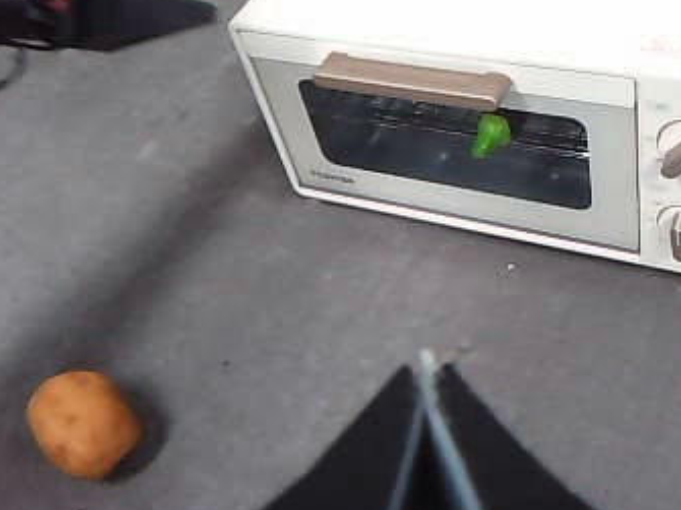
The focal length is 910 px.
From the spot at pixel (480,104) to the cap at (486,135) it is 5.6 cm.
The cap at (486,135) is at a depth of 62.5 cm.
From the viewpoint of this photo, the spot at pixel (265,252) is 78.6 cm away.
